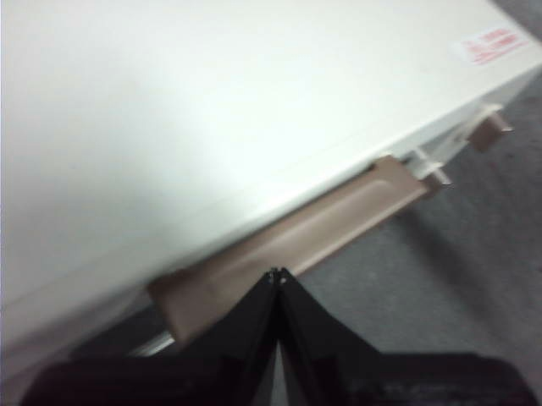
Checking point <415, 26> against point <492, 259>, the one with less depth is point <415, 26>.
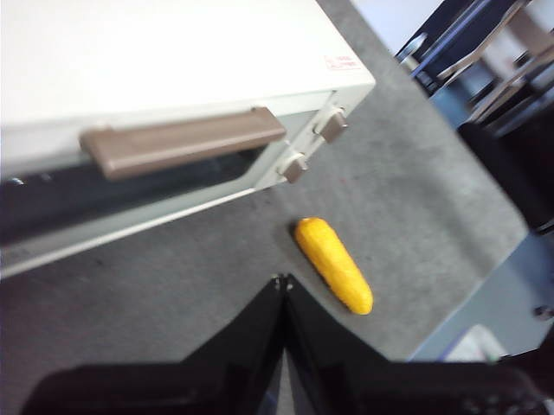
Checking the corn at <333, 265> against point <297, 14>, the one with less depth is point <297, 14>.
